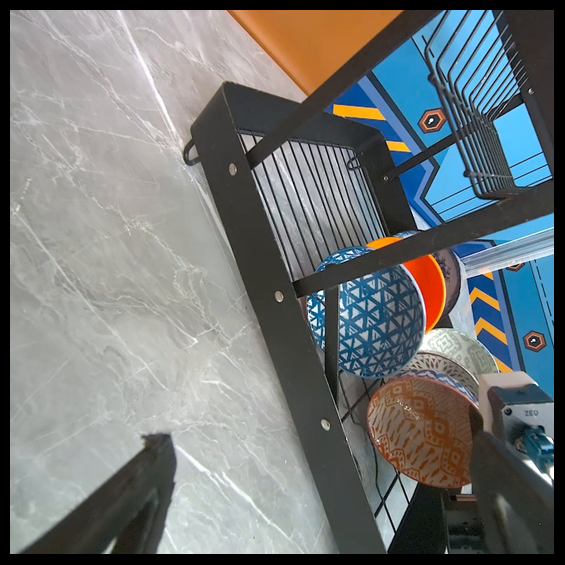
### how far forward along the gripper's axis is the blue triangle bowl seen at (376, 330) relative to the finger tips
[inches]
6.8 inches

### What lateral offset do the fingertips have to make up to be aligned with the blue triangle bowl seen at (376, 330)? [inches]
right 2.0 inches

